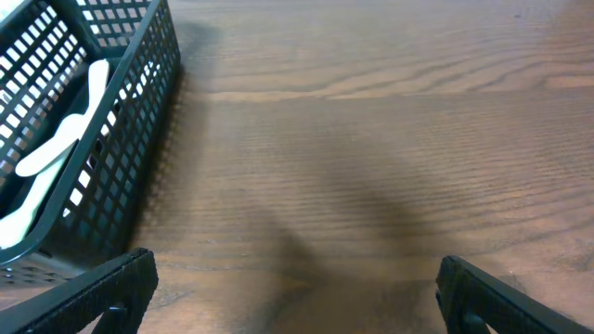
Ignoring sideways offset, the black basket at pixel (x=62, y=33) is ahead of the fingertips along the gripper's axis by 0.267 metres.
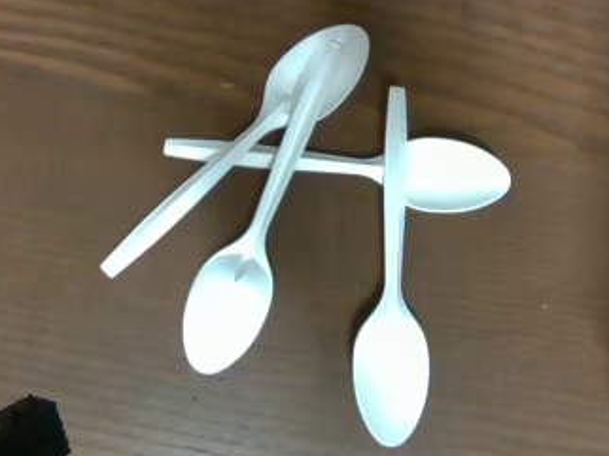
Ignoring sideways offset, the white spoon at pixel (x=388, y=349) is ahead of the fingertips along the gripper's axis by 0.157 metres.
